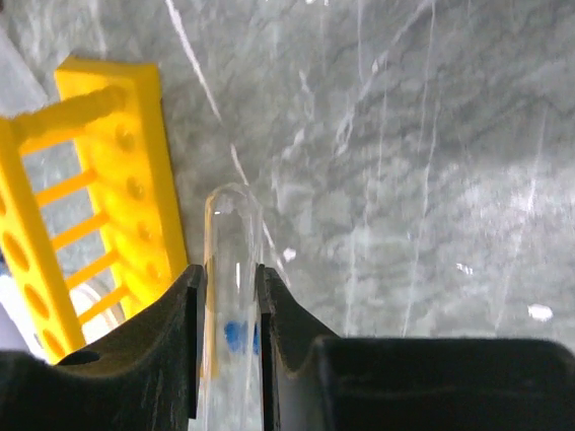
What's the spatial distance between the surface at (529, 215) and the surface at (383, 16) in inches? Just the number. 3.3
The surface at (570, 209) — depth in inches? Just the number. 5.9
Say the depth of the surface at (263, 110). (in inches) Just the number. 7.8
Assess if the surface at (82, 133) is at a larger distance from the camera than the surface at (396, 229). Yep
Please report the distance between the lens and the surface at (383, 16). (in inches) Just the number. 6.0
Which lies at a shorter distance from the camera: the surface at (137, 4) or the surface at (529, 215)? surface at (529, 215)
I need the actual distance from the surface at (396, 229) to the surface at (263, 110), not the on-screen one. (in inches) Just the number. 3.1
distance the surface at (82, 133) and the surface at (137, 4)
(in inches) Just the number. 3.5
